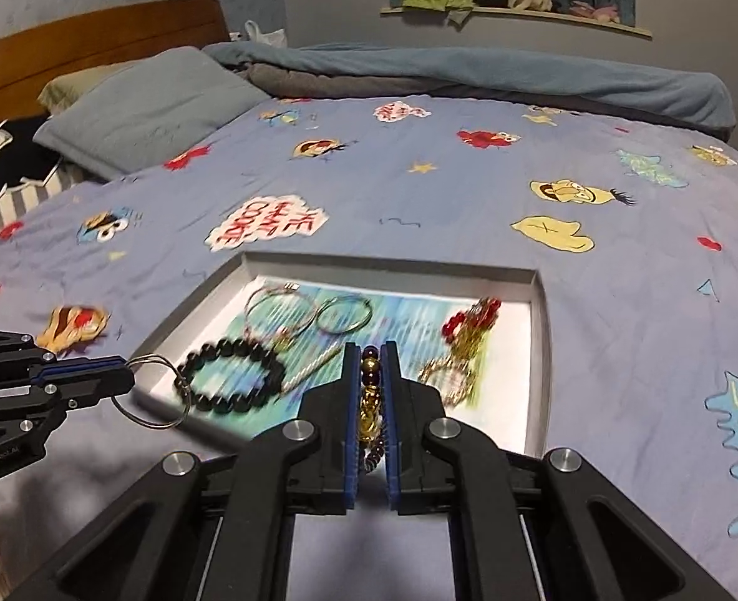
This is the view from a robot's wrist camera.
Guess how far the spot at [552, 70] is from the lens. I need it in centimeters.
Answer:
Approximately 87.8 centimeters.
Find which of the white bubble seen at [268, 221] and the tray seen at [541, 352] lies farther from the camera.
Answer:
The white bubble.
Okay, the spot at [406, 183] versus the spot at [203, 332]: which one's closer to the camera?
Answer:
The spot at [203, 332].
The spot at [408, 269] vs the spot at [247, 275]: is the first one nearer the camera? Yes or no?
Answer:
Yes.
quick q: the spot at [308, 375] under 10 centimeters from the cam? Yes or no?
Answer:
No.
